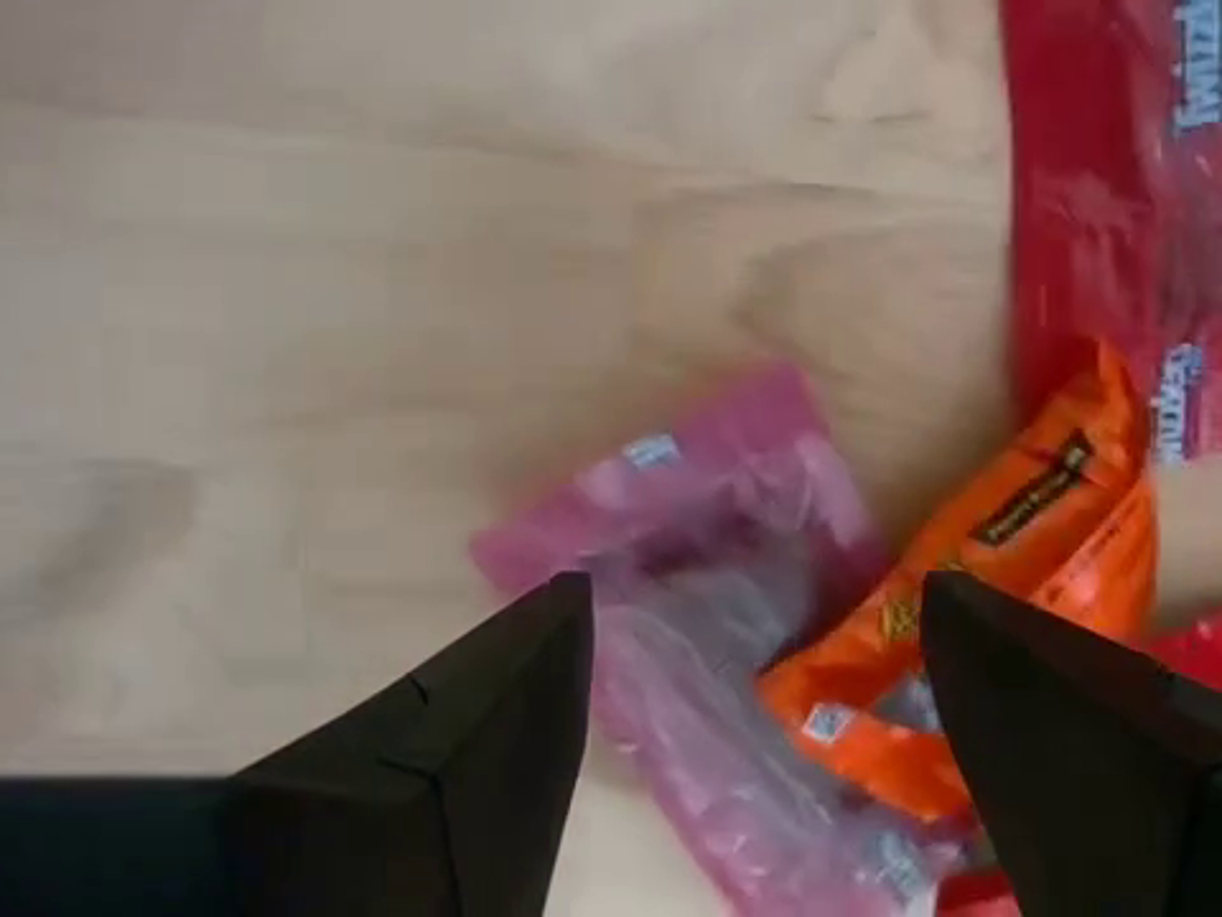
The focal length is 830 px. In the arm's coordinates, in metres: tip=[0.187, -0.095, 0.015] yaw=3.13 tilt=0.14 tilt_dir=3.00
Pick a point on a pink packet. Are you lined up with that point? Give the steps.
Pink packet: at (686, 551)
Where the gripper would land: (722, 533)
Offset right in the picture ≈ -0.006 m
Offset up in the picture ≈ -0.003 m
Picture right, in the arm's axes = (cos(yaw), sin(yaw)) = (cos(3.13), sin(3.13)) = (-1.000, 0.012)
Picture up, in the arm's axes = (-sin(yaw), cos(yaw)) = (-0.012, -1.000)
Move = offset right × picture right + offset up × picture up = -0.006 × (-1.000, 0.012) + (-0.003) × (-0.012, -1.000) = (0.006, 0.003) m
Goal = tip + move = (0.187, -0.095) + (0.006, 0.003) = (0.193, -0.092) m
Distance to move = √(0.006² + 0.003²) = 0.007 m
Lined up (within 0.02 m)? 0.007 < 0.02, so yes
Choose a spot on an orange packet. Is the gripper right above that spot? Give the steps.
Orange packet: at (1004, 551)
Where the gripper would land: (722, 533)
Offset right in the picture ≈ 0.041 m
Offset up in the picture ≈ 0.000 m
Picture right, in the arm's axes = (cos(yaw), sin(yaw)) = (cos(3.13), sin(3.13)) = (-1.000, 0.012)
Picture up, in the arm's axes = (-sin(yaw), cos(yaw)) = (-0.012, -1.000)
Move = offset right × picture right + offset up × picture up = 0.041 × (-1.000, 0.012) + 0.000 × (-0.012, -1.000) = (-0.041, 0.000) m
Goal = tip + move = (0.187, -0.095) + (-0.041, 0.000) = (0.146, -0.095) m
Distance to move = √((-0.041)² + 0.000²) = 0.041 m
Lined up (within 0.02 m)? 0.041 ≥ 0.02, so no
